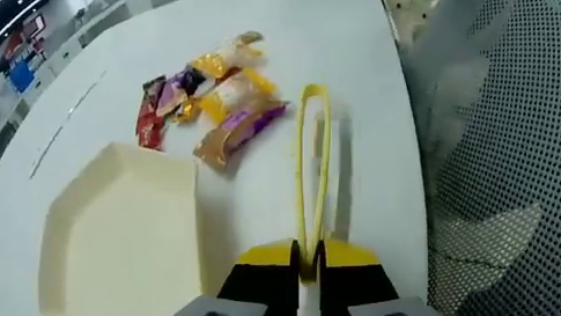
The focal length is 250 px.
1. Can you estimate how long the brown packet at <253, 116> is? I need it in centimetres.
7.9 cm end to end.
